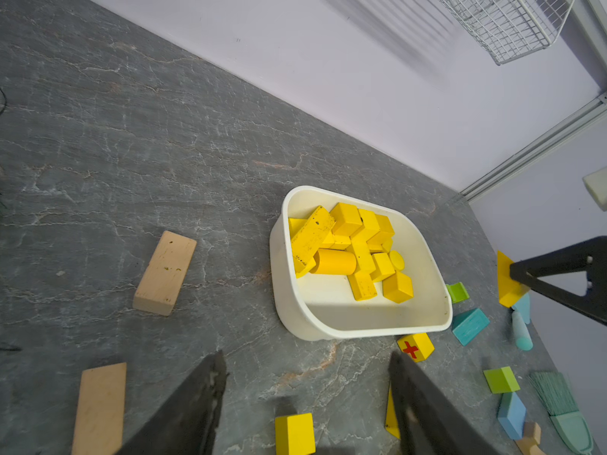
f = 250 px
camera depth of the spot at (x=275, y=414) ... 9.1 inches
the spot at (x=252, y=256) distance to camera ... 11.7 inches
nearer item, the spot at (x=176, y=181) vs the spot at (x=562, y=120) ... the spot at (x=176, y=181)
